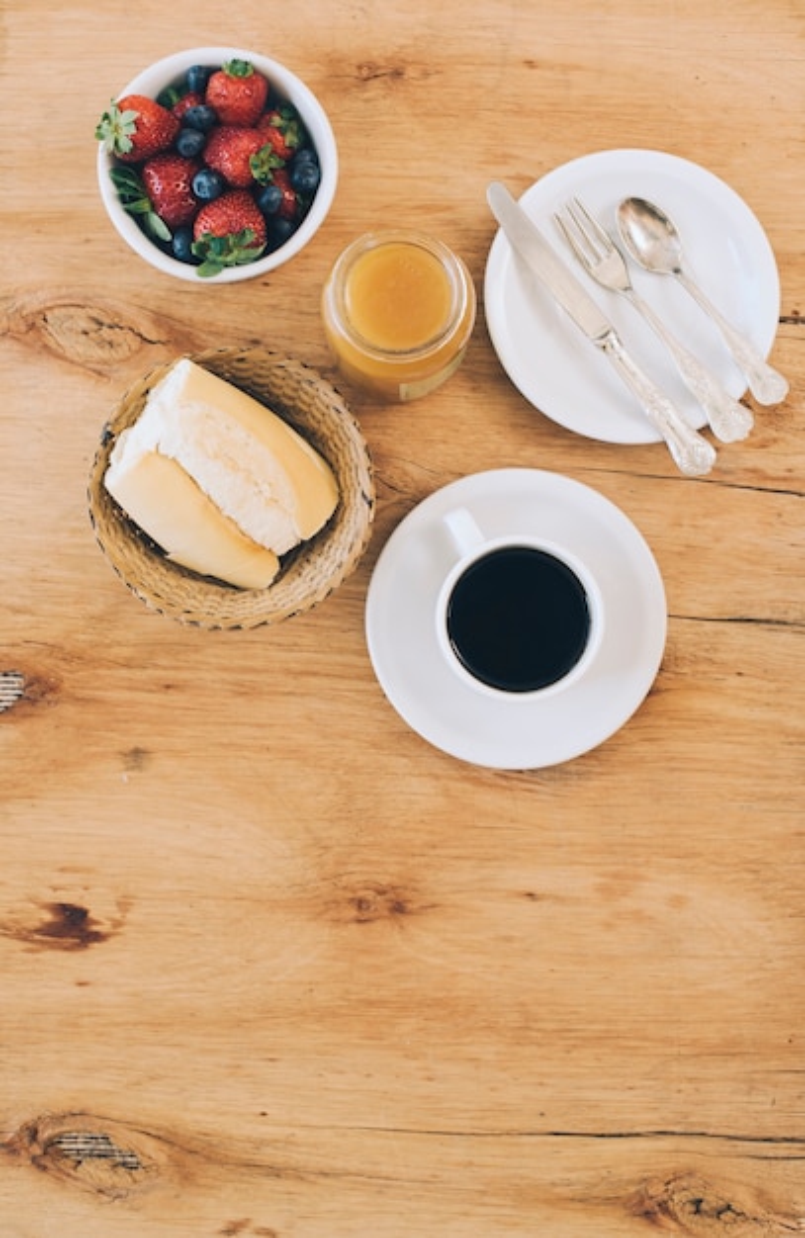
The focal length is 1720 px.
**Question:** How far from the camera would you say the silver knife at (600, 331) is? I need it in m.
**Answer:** 0.882

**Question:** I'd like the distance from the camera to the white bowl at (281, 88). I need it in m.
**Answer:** 0.871

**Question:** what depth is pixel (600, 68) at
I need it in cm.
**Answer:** 91.7

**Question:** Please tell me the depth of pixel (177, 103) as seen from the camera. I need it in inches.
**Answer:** 34.1

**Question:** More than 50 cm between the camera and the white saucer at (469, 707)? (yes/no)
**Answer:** Yes.

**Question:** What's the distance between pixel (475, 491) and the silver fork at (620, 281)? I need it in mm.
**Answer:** 133

